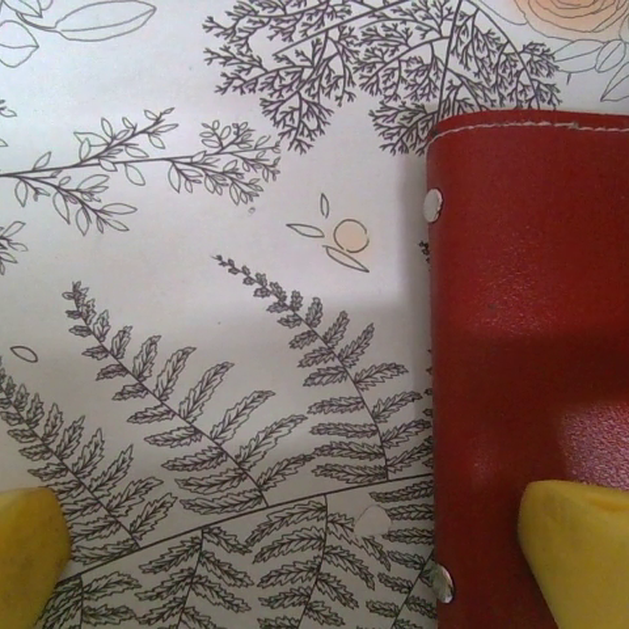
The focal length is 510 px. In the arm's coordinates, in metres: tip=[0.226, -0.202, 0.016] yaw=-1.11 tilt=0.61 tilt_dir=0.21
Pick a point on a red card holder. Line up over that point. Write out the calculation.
Red card holder: pixel (569, 235)
Spot straight below the gripper: (299, 495)
Error right in the picture: about 0.049 m
Error up in the picture: about 0.049 m
Picture right, in the arm's axes = (cos(yaw), sin(yaw)) = (cos(-1.11), sin(-1.11)) = (0.445, -0.896)
Picture up, in the arm's axes = (-sin(yaw), cos(yaw)) = (0.896, 0.445)
Move = error right * picture right + error up * picture up = 0.049 * (0.445, -0.896) + 0.049 * (0.896, 0.445) = (0.066, -0.022) m
Goal = tip + move = (0.226, -0.202) + (0.066, -0.022) = (0.292, -0.224) m
Distance to move = sqrt(0.066^2 + (-0.022)^2) = 0.070 m
Lined up to begin with (within 0.02 m)? 0.070 >= 0.02, so no
